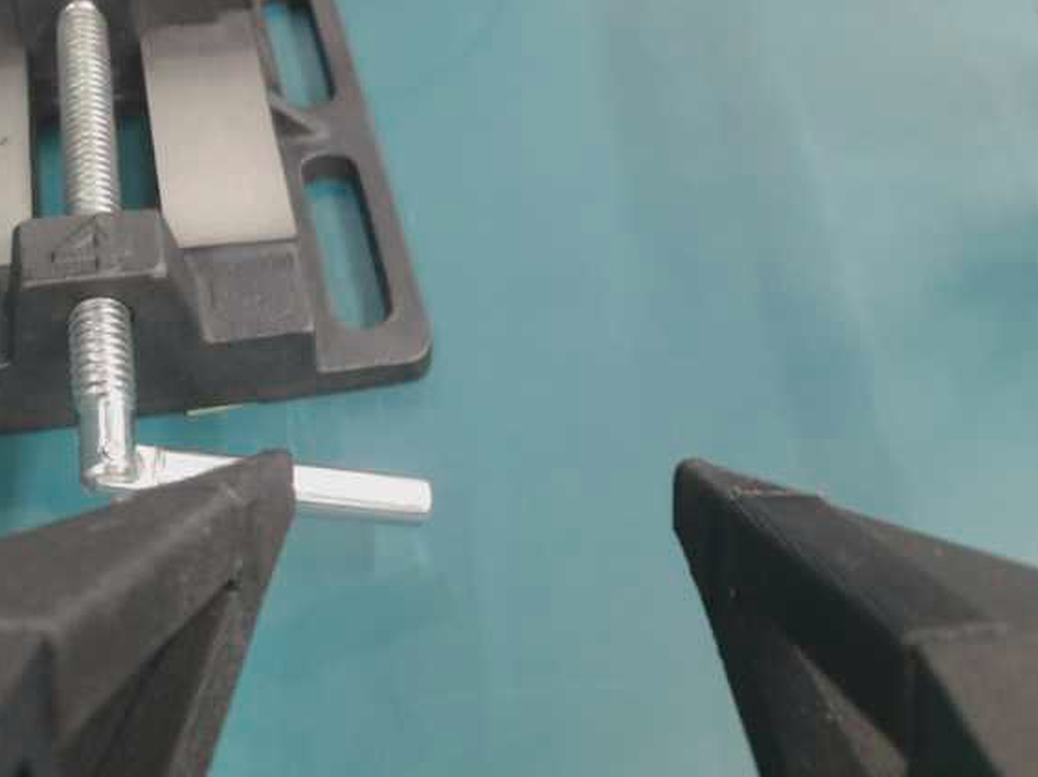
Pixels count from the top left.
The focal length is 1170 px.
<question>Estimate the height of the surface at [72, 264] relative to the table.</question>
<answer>Its height is 5.3 cm.</answer>
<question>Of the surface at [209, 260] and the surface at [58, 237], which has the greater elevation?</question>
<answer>It's the surface at [58, 237].</answer>
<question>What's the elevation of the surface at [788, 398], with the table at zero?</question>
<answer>It's 0.0 cm up.</answer>
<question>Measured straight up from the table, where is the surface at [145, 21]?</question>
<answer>Its height is 3.3 cm.</answer>
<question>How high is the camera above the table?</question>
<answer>It's 25.8 cm up.</answer>
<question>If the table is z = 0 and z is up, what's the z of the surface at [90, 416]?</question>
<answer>Its height is 4.6 cm.</answer>
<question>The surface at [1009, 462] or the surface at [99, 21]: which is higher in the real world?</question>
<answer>It's the surface at [99, 21].</answer>
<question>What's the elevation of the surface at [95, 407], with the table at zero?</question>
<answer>It's 4.6 cm up.</answer>
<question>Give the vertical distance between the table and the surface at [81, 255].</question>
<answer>It's 5.4 cm up.</answer>
